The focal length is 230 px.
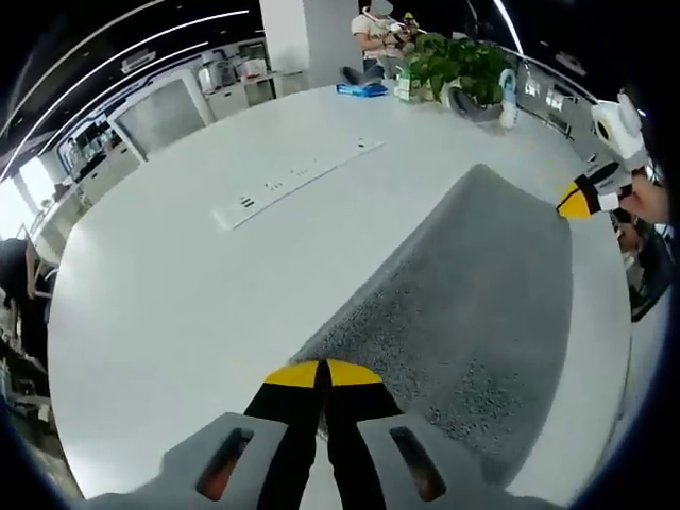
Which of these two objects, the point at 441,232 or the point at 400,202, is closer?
the point at 441,232

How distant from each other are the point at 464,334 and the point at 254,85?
12.885 ft

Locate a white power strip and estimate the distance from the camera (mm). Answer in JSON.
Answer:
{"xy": [292, 182], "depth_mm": 271}

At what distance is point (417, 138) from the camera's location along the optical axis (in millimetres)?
348

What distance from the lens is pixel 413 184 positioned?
0.253 meters

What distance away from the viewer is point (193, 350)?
14.4cm

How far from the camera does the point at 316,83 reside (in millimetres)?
2411

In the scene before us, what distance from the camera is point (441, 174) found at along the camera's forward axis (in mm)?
266

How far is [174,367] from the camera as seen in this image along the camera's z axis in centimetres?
13.4

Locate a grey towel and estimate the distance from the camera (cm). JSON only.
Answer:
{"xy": [477, 287], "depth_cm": 14.1}

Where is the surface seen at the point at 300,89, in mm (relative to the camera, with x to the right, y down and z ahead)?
(-470, -2473, 2593)

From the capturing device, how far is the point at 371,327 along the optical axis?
0.132m

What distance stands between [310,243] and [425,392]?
153 mm

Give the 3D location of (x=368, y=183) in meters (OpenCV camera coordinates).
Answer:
(0.043, -0.091, 0.258)

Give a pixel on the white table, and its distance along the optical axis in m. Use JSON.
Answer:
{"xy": [159, 298], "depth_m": 0.176}

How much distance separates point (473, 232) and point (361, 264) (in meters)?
0.109

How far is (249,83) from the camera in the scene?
5.945ft

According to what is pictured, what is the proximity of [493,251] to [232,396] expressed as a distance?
0.772ft

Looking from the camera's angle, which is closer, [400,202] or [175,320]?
[175,320]
